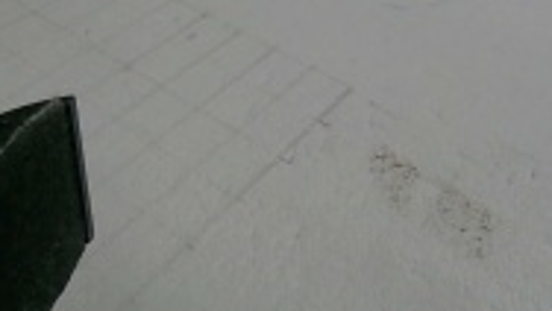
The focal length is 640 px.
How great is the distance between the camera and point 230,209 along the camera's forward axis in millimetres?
212

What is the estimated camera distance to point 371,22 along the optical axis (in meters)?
0.29

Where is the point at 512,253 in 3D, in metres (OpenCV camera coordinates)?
(0.076, 0.031, 0.204)

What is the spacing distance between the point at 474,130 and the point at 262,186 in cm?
8.6

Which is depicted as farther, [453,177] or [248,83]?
[248,83]

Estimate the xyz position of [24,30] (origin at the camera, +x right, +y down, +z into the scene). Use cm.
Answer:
(-10.7, -5.4, 27.4)

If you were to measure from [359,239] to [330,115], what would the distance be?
2.25 inches

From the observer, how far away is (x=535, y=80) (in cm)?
26.3

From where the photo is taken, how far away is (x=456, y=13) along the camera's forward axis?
0.29 meters

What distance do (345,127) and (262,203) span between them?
47mm

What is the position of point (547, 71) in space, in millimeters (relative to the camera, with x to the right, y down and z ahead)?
(117, -36, 267)

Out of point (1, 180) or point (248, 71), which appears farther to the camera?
point (248, 71)

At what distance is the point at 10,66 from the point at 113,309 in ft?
0.40

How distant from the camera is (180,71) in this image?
0.847 feet

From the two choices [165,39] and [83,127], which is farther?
[165,39]

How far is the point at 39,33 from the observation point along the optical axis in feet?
0.89

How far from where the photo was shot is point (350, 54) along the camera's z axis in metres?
0.27

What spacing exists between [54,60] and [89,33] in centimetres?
2.1

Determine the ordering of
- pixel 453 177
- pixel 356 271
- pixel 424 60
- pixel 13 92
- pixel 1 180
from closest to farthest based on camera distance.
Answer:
pixel 1 180, pixel 356 271, pixel 453 177, pixel 13 92, pixel 424 60

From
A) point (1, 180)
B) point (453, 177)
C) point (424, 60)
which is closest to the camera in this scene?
point (1, 180)

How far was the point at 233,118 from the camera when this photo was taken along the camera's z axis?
0.24 m

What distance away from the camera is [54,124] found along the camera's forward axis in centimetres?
9.0

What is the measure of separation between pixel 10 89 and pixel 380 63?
5.80 inches
